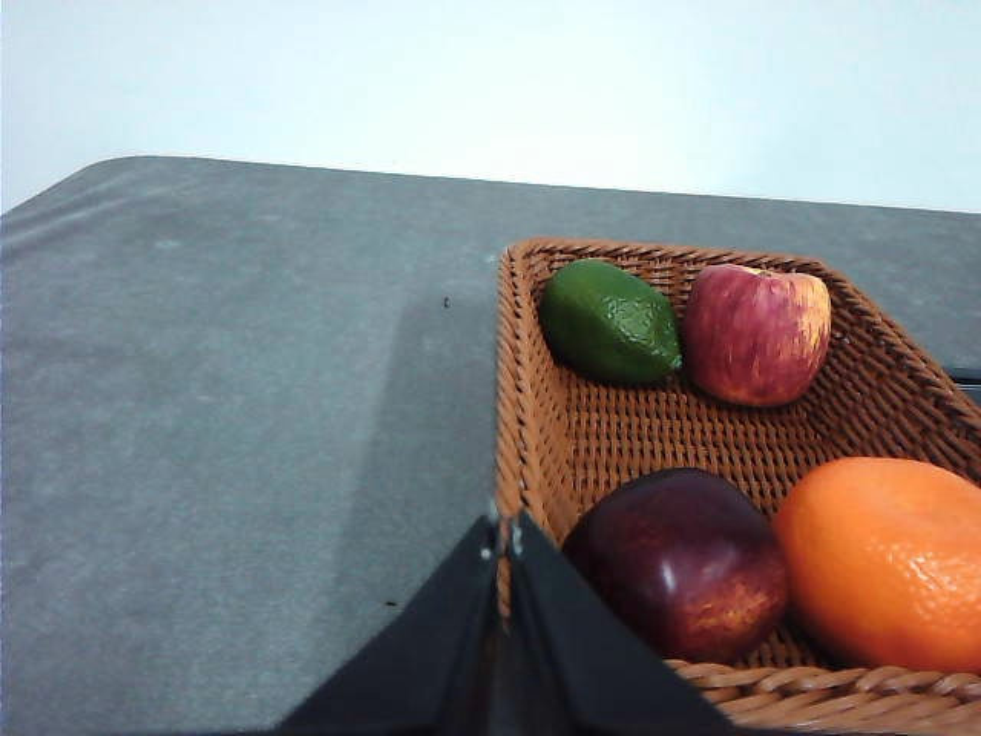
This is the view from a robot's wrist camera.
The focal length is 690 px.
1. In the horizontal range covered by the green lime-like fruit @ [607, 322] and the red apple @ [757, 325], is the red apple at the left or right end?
right
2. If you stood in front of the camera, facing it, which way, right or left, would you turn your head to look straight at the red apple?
left
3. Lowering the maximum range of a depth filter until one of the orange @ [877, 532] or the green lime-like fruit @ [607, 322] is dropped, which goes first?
the green lime-like fruit
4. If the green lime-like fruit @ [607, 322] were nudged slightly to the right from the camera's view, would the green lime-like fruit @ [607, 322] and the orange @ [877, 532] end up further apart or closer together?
closer together
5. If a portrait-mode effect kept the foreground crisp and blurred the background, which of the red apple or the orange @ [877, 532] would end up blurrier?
the red apple
